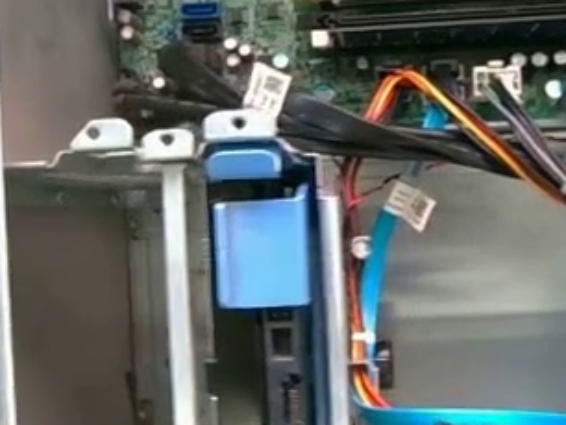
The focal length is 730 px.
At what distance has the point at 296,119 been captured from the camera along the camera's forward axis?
0.251 m

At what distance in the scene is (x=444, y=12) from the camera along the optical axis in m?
0.302

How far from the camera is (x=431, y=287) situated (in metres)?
0.330

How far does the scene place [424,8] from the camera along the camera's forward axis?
307 millimetres

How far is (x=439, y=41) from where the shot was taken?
301 mm

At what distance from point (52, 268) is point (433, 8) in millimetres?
184

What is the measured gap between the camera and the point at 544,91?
0.304 meters

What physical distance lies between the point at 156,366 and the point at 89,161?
0.537 ft

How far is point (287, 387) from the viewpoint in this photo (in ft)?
0.604

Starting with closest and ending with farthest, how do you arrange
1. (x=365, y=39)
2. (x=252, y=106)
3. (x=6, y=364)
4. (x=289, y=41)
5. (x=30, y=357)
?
(x=6, y=364) → (x=30, y=357) → (x=252, y=106) → (x=365, y=39) → (x=289, y=41)

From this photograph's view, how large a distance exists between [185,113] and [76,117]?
0.136ft

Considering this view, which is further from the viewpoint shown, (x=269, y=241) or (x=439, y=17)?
(x=439, y=17)

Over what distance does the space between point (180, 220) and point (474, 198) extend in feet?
0.598

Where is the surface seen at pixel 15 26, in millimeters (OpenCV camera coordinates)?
(-84, -59, 238)

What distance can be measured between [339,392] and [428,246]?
15.5 centimetres

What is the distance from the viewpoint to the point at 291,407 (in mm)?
185

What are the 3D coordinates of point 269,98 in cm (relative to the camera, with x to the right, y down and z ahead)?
(-0.4, -3.9, 25.0)

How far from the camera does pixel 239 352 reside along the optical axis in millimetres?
184

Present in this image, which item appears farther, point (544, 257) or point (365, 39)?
point (544, 257)

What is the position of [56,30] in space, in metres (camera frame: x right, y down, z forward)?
(-0.080, -0.065, 0.268)

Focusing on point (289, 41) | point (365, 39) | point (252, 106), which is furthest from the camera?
point (289, 41)

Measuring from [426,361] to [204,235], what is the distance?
17.6cm
